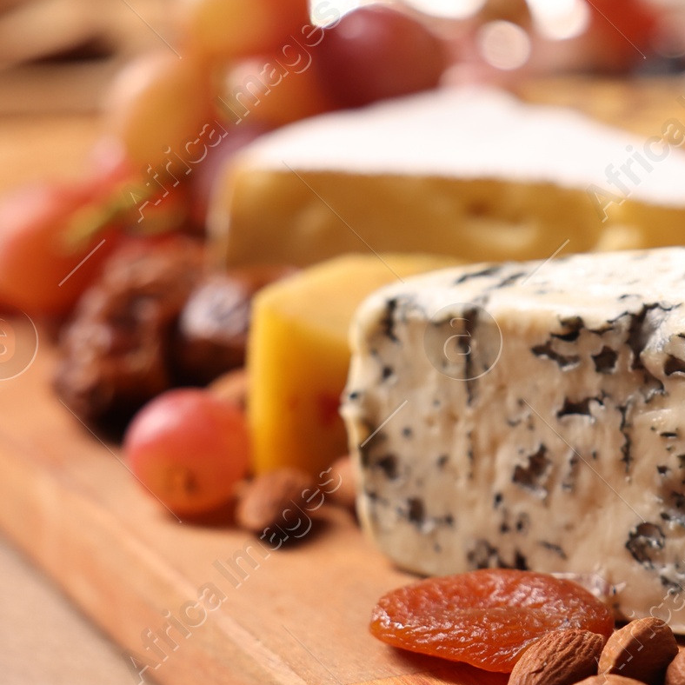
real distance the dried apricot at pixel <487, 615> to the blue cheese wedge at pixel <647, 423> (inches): 1.6
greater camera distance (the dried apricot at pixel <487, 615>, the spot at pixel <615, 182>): spot at pixel <615, 182>
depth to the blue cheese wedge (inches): 20.7
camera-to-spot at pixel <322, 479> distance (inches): 23.0
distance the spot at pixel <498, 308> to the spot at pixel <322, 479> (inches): 2.5
